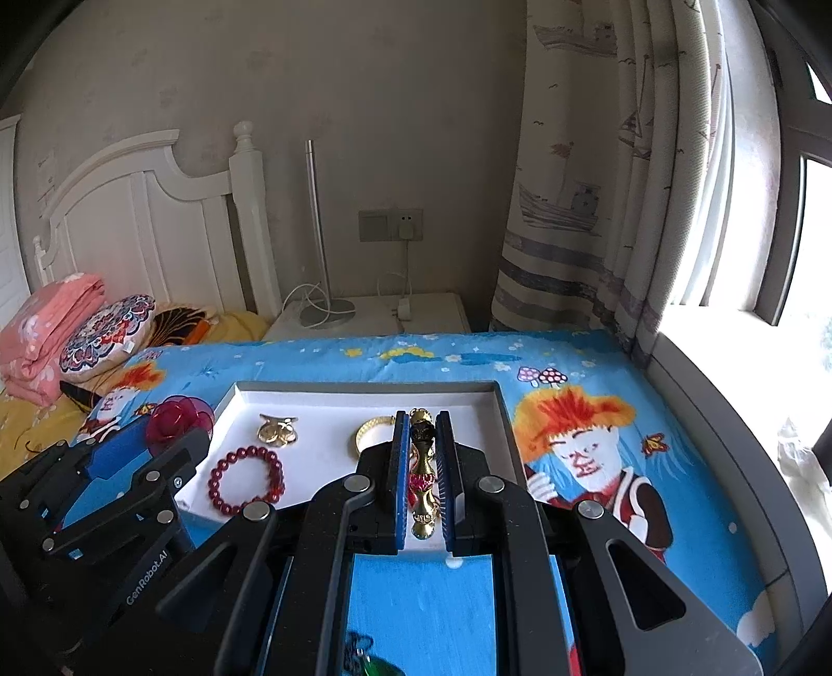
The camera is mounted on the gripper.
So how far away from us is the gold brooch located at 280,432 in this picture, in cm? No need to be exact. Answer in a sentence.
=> The camera sees the gold brooch located at 280,432 at a depth of 28 centimeters.
